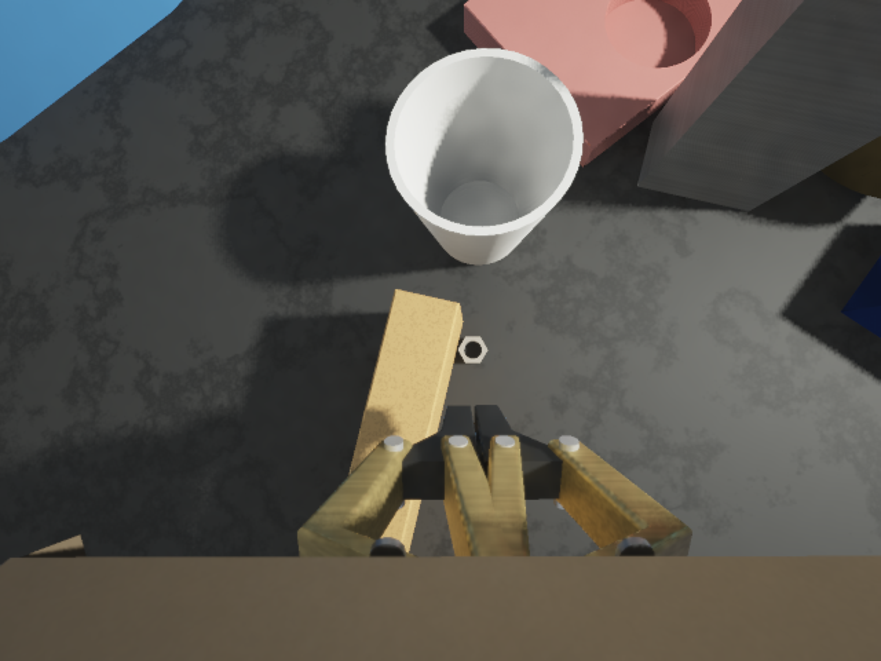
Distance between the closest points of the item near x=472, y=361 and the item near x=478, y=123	1.5 inches
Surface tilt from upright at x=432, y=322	90°
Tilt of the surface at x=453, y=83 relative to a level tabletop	82°
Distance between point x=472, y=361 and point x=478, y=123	4.2 inches
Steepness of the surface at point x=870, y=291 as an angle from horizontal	90°
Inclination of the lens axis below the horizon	83°
